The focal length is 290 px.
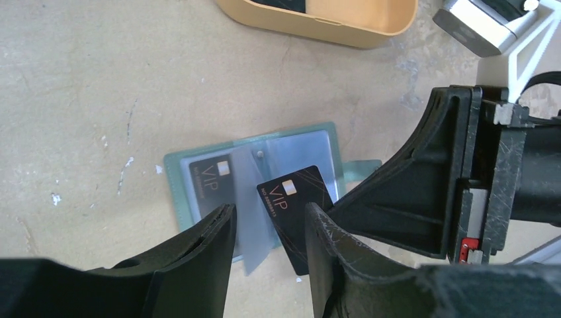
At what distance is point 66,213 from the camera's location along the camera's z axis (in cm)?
20.5

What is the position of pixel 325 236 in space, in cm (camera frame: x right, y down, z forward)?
(1.3, 2.5, 9.5)

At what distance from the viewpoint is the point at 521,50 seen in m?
0.139

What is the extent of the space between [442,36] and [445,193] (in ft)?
0.845

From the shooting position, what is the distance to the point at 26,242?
0.645ft

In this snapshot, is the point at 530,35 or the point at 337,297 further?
the point at 530,35

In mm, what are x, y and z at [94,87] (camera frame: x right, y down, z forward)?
(-141, -55, 209)

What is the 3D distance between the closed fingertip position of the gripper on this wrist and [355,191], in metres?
0.075

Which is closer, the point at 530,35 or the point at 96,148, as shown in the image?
the point at 530,35

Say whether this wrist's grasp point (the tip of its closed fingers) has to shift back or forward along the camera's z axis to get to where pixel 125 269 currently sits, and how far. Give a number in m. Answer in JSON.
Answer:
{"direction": "back", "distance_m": 0.086}

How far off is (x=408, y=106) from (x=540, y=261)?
0.330 metres

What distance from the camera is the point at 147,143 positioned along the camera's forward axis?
22.3 cm

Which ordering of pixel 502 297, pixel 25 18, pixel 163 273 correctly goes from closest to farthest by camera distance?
pixel 502 297, pixel 163 273, pixel 25 18

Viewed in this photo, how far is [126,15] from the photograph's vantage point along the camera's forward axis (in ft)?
0.705

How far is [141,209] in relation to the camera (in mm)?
223

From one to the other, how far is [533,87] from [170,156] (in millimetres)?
491

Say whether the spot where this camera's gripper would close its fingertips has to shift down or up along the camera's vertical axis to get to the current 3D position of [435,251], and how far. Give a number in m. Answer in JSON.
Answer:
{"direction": "down", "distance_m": 0.030}

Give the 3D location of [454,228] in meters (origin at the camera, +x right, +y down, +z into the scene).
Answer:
(0.095, 0.037, 0.159)

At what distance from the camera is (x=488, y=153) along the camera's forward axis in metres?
0.149

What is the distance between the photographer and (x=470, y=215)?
0.494 feet

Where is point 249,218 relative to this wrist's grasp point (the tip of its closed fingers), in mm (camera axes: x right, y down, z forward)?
(-22, 23, 92)

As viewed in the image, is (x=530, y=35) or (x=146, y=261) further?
(x=530, y=35)

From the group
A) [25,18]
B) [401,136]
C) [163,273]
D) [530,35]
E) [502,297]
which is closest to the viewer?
[502,297]

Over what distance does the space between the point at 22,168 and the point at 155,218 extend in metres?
0.093

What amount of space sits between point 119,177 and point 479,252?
24.4cm

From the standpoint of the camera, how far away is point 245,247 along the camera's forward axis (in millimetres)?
239

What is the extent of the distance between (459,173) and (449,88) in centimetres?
4.7
